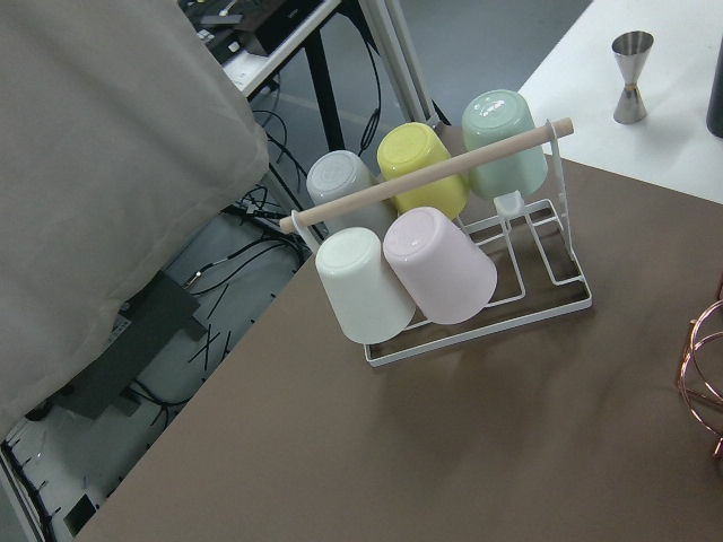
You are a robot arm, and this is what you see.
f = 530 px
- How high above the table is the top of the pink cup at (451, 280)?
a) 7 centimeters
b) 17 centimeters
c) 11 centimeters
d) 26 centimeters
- b
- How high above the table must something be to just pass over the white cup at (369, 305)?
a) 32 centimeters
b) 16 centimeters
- b
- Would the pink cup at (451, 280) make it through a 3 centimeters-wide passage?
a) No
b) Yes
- a
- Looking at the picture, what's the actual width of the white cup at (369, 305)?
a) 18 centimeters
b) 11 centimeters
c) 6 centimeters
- c
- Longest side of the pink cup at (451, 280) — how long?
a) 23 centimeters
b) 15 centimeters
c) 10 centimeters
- c
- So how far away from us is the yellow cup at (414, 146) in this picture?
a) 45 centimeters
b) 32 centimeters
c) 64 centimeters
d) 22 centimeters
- a
